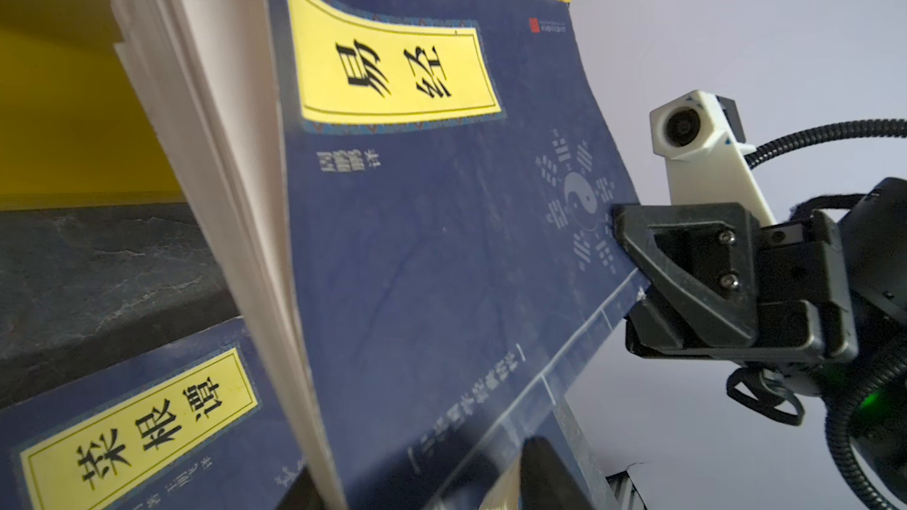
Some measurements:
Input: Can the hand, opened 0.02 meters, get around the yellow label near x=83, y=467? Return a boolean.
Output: false
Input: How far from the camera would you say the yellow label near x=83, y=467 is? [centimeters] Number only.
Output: 14.8
